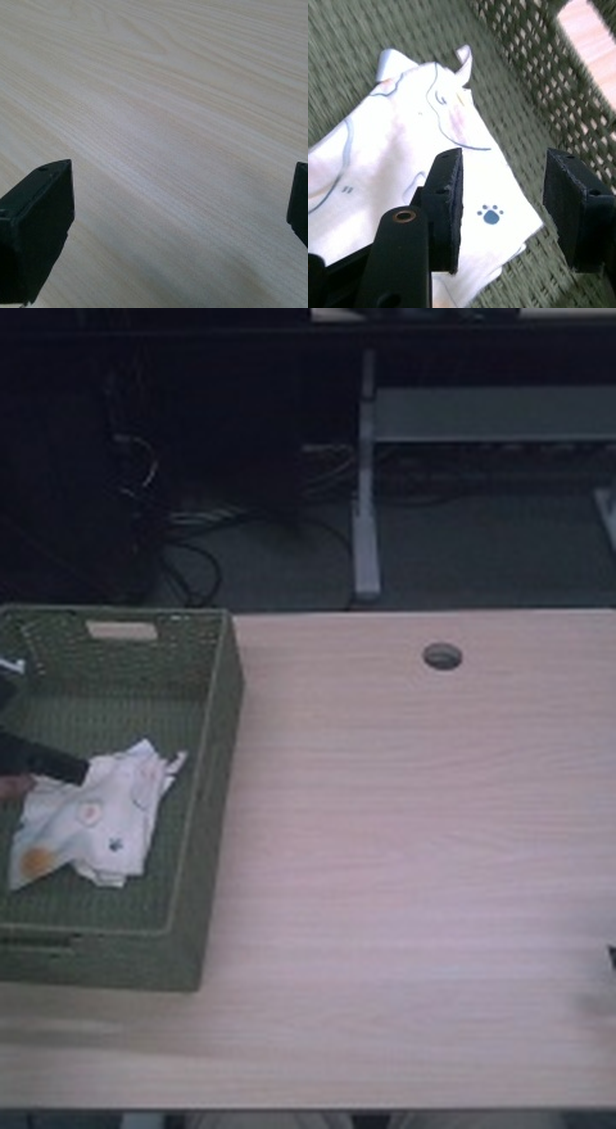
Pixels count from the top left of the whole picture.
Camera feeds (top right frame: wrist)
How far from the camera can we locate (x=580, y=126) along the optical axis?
0.716ft

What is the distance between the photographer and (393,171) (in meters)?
0.193

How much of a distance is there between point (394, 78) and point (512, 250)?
15.6 centimetres

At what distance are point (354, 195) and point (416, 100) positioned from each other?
0.259 feet

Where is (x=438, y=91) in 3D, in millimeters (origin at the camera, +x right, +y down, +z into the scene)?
(-17, -47, 211)

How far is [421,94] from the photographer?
0.210 metres

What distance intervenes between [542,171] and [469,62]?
0.115 meters

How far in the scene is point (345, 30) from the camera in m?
0.221

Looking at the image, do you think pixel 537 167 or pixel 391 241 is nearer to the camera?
pixel 391 241

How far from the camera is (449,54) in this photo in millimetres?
242

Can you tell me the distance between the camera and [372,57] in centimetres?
22.2

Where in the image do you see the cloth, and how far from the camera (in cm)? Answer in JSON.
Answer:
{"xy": [401, 148], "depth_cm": 19.7}

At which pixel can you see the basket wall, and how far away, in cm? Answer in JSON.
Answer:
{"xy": [604, 109], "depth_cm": 19.1}

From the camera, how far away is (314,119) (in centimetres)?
19.9

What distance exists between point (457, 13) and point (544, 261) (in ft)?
0.751

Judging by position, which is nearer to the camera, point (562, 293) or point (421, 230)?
point (421, 230)

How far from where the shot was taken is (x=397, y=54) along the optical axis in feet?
0.732

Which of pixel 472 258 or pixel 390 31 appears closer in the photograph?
pixel 472 258

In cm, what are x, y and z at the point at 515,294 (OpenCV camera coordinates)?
(4.0, 10.6, 20.8)
